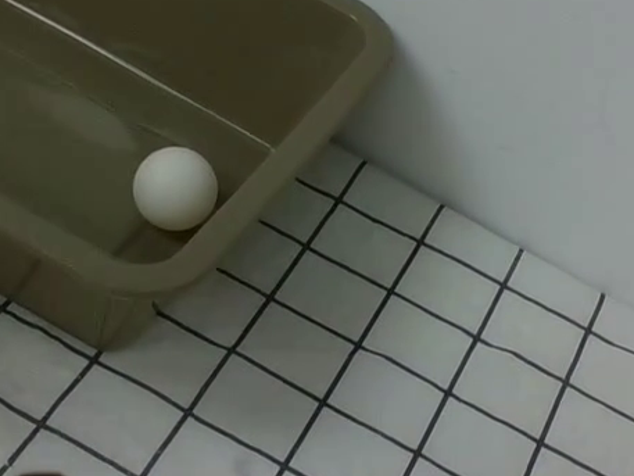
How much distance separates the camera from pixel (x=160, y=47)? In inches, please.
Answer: approximately 25.9 in
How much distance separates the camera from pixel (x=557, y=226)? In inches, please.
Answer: approximately 25.7 in
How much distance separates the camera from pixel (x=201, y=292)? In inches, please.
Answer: approximately 23.6 in
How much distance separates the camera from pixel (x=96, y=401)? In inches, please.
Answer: approximately 21.4 in
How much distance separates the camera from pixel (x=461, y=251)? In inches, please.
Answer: approximately 25.9 in
